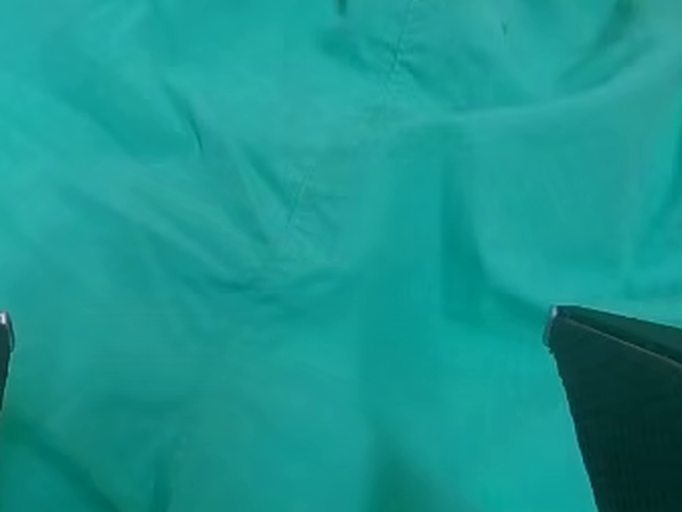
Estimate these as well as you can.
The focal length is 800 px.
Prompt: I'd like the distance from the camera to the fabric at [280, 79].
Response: 20.1 centimetres

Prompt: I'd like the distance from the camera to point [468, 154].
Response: 19.1 centimetres

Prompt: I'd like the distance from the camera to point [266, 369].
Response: 15.7 centimetres

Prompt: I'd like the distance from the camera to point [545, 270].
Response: 18.4 centimetres

